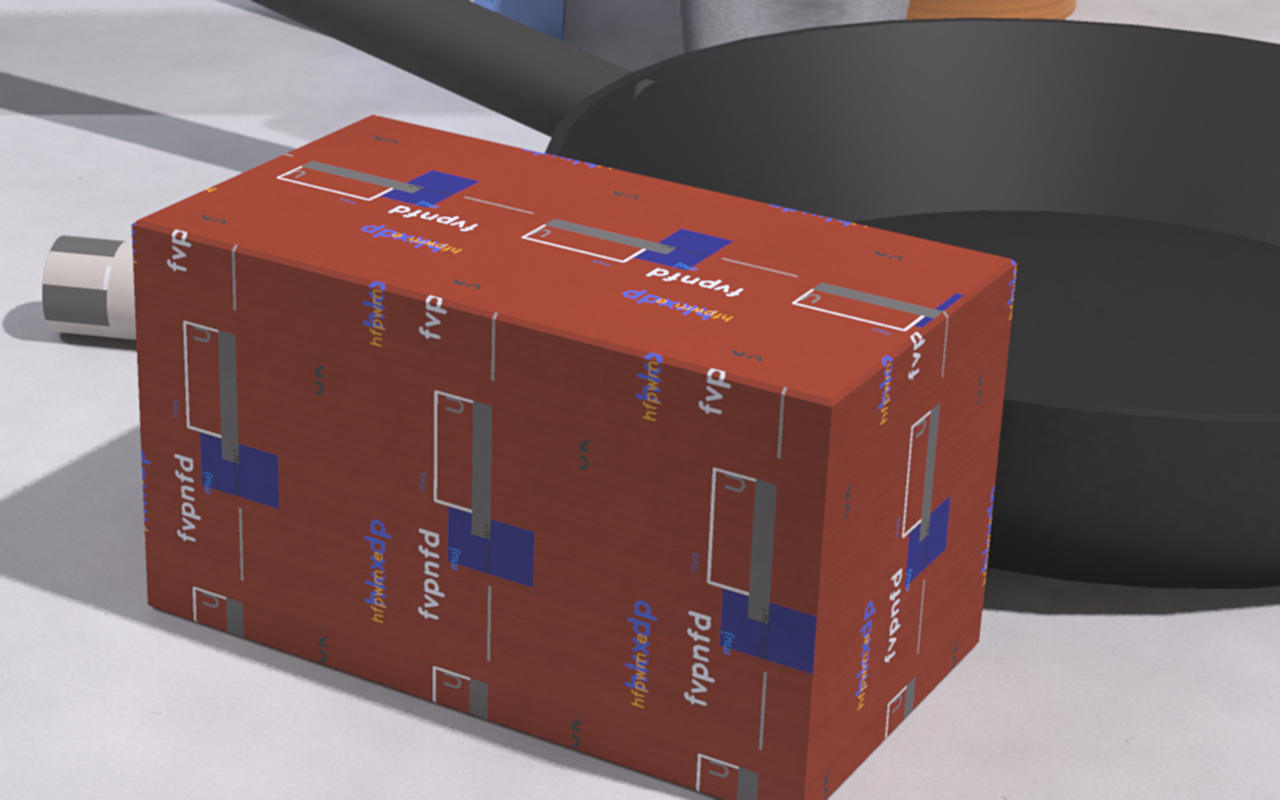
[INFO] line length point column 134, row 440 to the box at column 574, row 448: 15.3 cm
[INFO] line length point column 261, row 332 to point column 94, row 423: 11.7 cm
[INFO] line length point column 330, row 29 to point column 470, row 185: 19.6 cm
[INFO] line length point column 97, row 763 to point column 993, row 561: 17.0 cm
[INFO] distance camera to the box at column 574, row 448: 42.1 cm
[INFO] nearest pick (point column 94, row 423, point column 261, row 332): point column 261, row 332
